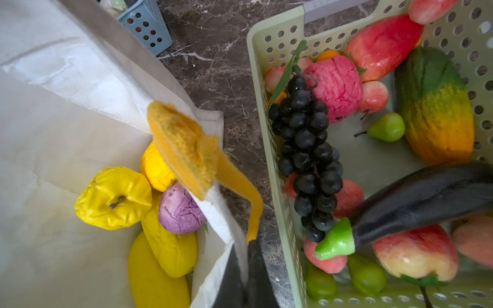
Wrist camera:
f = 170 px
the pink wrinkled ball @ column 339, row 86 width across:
49 millimeters
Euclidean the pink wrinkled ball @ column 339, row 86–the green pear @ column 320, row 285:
192 millimeters
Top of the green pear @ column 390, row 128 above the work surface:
33 millimeters
